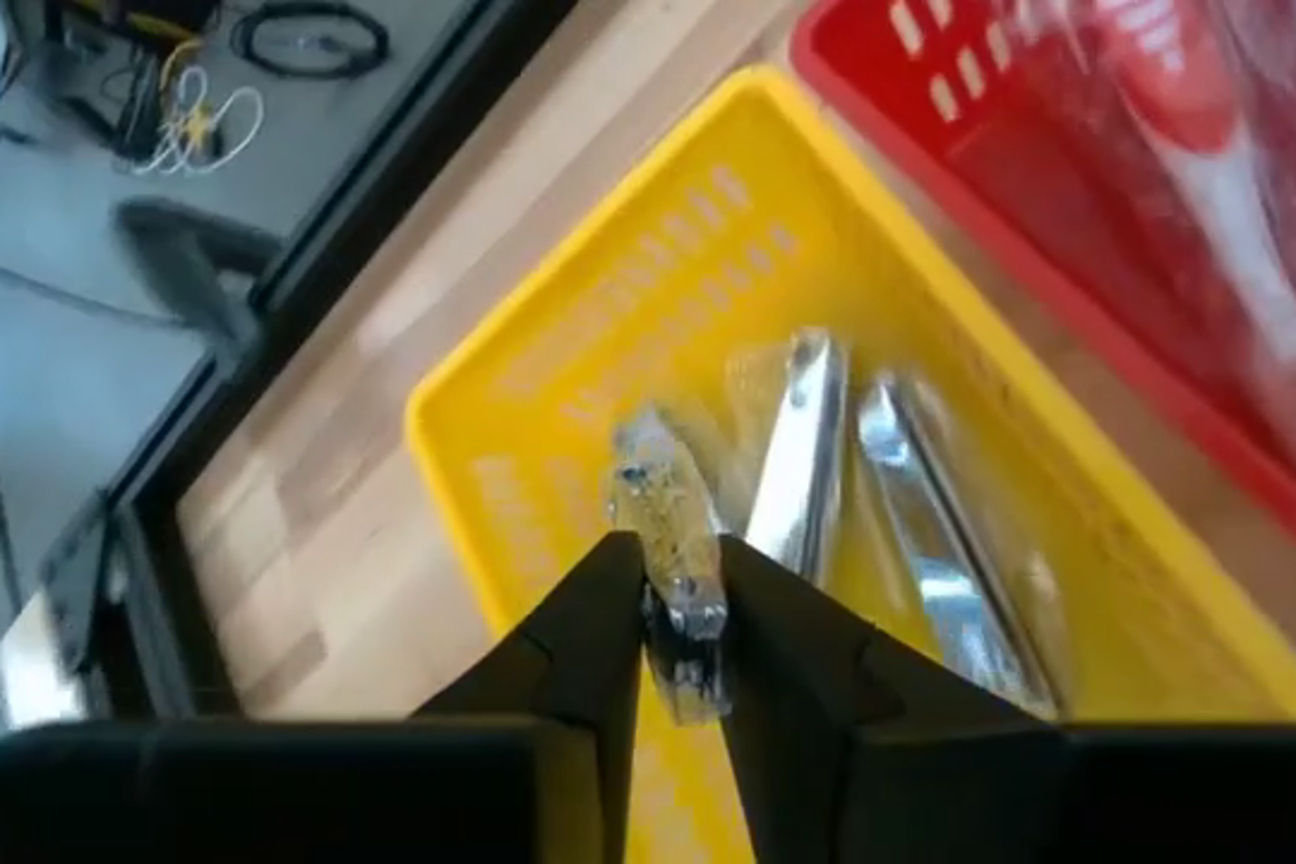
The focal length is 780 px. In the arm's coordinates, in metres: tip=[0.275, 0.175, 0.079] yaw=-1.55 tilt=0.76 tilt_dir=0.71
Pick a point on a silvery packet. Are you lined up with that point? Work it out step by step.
Silvery packet: pixel (663, 541)
Spot straight below the gripper: (676, 575)
Error right in the image ~ 0.003 m
Error up in the image ~ 0.004 m
Image right, in the arm's axes = (cos(yaw), sin(yaw)) = (cos(-1.55), sin(-1.55)) = (0.021, -1.000)
Image up, in the arm's axes = (-sin(yaw), cos(yaw)) = (1.000, 0.021)
Move = error right * image right + error up * image up = 0.003 * (0.021, -1.000) + 0.004 * (1.000, 0.021) = (0.004, -0.003) m
New position = tip + move = (0.275, 0.175) + (0.004, -0.003) = (0.279, 0.172) m
Distance to move = sqrt(0.004**2 + (-0.003)**2) = 0.005 m
Lined up (within 0.02 m)? 0.005 < 0.02, so yes
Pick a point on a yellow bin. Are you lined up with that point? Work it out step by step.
Yellow bin: pixel (524, 421)
Spot straight below the gripper: (676, 575)
Error right in the image ~ -0.072 m
Error up in the image ~ 0.044 m
Image right, in the arm's axes = (cos(yaw), sin(yaw)) = (cos(-1.55), sin(-1.55)) = (0.021, -1.000)
Image up, in the arm's axes = (-sin(yaw), cos(yaw)) = (1.000, 0.021)
Move = error right * image right + error up * image up = -0.072 * (0.021, -1.000) + 0.044 * (1.000, 0.021) = (0.042, 0.073) m
New position = tip + move = (0.275, 0.175) + (0.042, 0.073) = (0.317, 0.248) m
Distance to move = sqrt(0.042**2 + 0.073**2) = 0.084 m
Lined up (within 0.02 m)? 0.084 >= 0.02, so no
